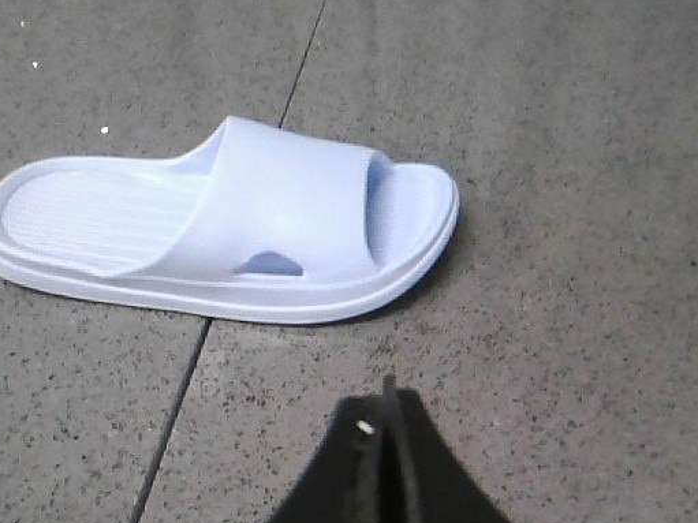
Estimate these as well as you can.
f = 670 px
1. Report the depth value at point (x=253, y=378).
12in
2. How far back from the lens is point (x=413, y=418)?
4in
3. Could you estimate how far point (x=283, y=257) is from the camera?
12in
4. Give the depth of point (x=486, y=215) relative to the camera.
15in
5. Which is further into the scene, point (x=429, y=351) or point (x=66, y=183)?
Point (x=66, y=183)
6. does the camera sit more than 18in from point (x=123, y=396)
No
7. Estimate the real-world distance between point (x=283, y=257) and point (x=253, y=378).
2in
